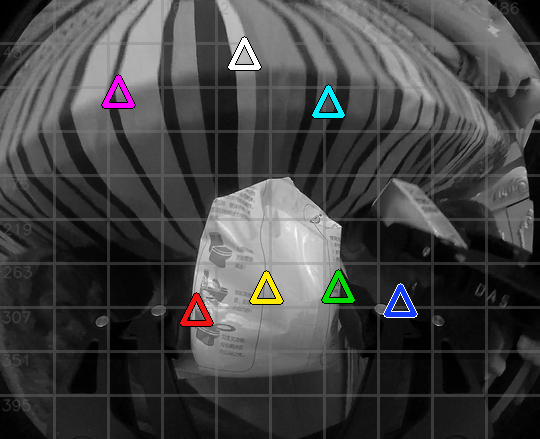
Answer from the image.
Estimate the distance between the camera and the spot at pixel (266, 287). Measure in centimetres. ~7.8 centimetres
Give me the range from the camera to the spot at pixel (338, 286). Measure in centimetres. ~8.4 centimetres
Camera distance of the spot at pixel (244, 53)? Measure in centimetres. ~10.4 centimetres
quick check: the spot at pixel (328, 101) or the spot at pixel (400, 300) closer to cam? The spot at pixel (328, 101)
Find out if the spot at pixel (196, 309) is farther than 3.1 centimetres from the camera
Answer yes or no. Yes
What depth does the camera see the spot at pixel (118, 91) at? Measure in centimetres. ~8.6 centimetres
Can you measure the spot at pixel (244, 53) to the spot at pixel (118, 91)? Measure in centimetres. ~8.6 centimetres
